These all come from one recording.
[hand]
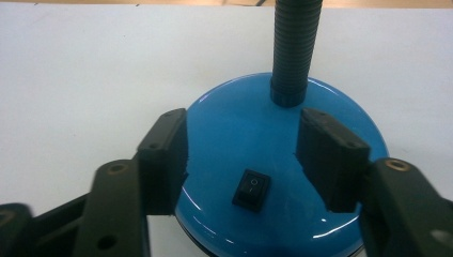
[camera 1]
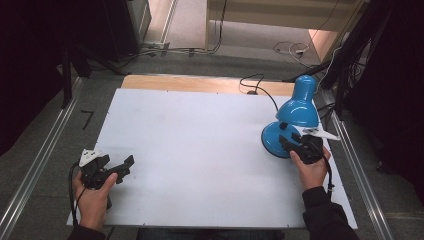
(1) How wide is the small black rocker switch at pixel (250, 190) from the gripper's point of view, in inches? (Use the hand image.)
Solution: The breadth of the small black rocker switch at pixel (250, 190) is about 0.6 inches.
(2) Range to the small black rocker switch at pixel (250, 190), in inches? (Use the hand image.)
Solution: Judging by eye, the small black rocker switch at pixel (250, 190) is 4.9 inches from the camera.
